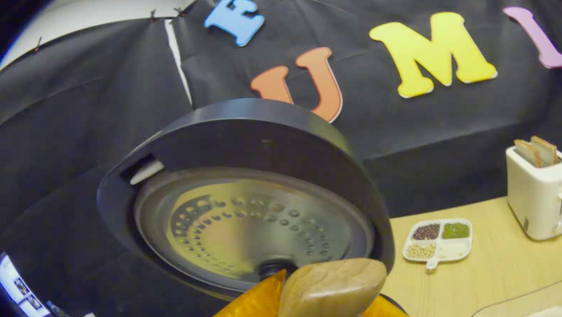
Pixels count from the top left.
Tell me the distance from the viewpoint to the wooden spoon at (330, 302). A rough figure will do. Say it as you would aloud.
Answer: Five centimetres.
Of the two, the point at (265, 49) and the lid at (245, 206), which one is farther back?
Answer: The point at (265, 49).
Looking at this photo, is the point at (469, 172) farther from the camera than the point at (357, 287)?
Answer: Yes.
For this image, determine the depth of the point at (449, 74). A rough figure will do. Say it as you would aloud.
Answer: Fifty-three centimetres.
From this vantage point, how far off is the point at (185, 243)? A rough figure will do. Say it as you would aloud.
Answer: Fifteen centimetres.
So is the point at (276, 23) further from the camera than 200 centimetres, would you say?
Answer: No.
